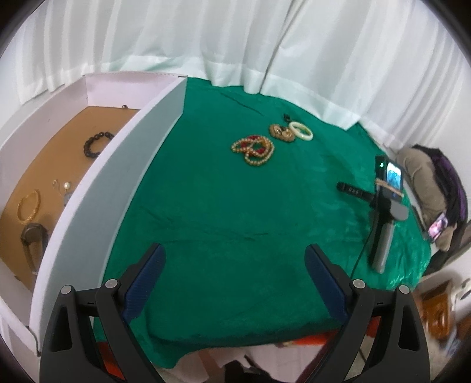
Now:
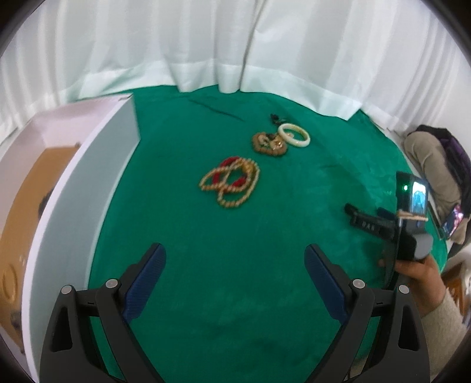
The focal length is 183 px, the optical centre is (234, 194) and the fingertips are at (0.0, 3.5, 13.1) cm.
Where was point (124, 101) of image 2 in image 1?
[182, 79]
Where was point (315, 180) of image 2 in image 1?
[315, 162]
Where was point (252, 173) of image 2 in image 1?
[269, 147]
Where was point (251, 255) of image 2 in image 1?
[267, 196]
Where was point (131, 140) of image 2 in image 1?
[177, 112]
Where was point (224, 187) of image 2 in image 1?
[249, 151]
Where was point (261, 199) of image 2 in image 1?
[275, 165]
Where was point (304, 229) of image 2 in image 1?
[306, 189]
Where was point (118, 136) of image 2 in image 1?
[171, 107]
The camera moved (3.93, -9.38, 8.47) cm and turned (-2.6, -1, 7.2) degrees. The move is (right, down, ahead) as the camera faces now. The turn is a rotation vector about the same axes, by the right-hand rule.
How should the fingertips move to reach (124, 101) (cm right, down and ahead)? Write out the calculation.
In image 1: (182, 79)
Lens distortion: too large to triangulate
Estimated depth ≈ 21.8 cm
Right of the camera ≈ -17.0 cm
Down from the camera ≈ -14.4 cm
From the fingertips = (right, down, depth) - fingertips = (-17.0, -14.4, 21.8) - (0.0, 3.5, 13.1) = (-17.0, -17.9, 8.7) cm
Would the fingertips close on that exact spot? no
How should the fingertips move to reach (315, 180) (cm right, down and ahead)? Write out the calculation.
In image 1: (315, 162)
Lens distortion: too large to triangulate
Estimated depth ≈ 31.4 cm
Right of the camera ≈ 14.9 cm
Down from the camera ≈ -2.6 cm
From the fingertips = (right, down, depth) - fingertips = (14.9, -2.6, 31.4) - (0.0, 3.5, 13.1) = (14.9, -6.1, 18.3) cm
Would the fingertips close on that exact spot? no
